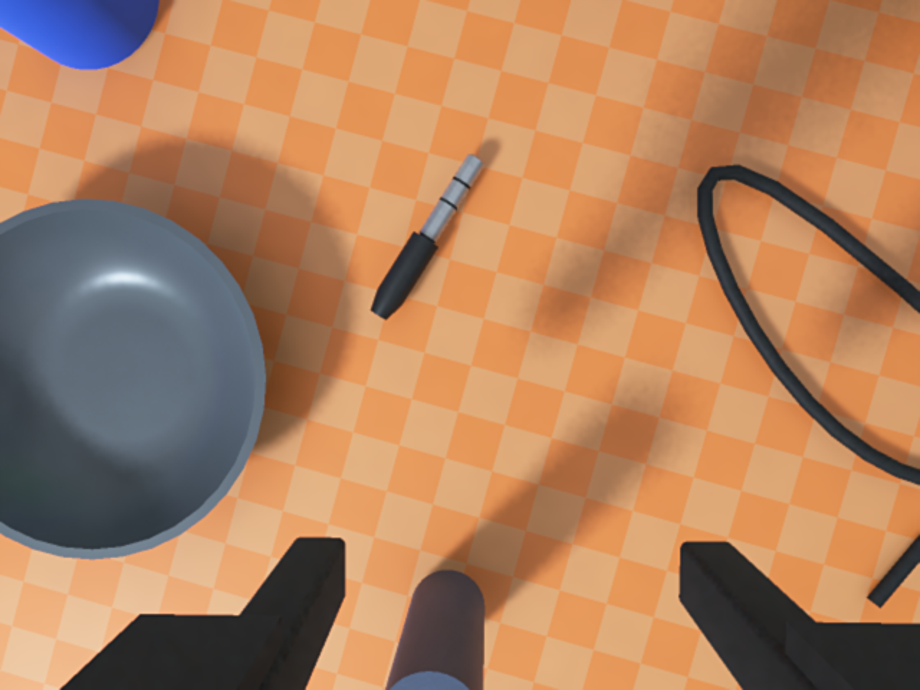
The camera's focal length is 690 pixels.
Please check if the fingers are aligned to the bowl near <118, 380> within 2 inches. (yes/no)

no

To get the tool pointing straight at the cylinder near <442, 636>, which way do I go and by how much?

Needs 0.7 inches to the left and 0.9 inches down to point at the cylinder near <442, 636>.

how far sideways is the plug from the tool tip

Maybe 0.9 inches to the left.

The plug — how far ahead of the fingertips along the approach axis?

Still 2.3 inches.

Shift needed to aim at the spot at <759, 167>, excluding any forward motion?

Move the gripper 3.2 inches to the right and 4.1 inches up.

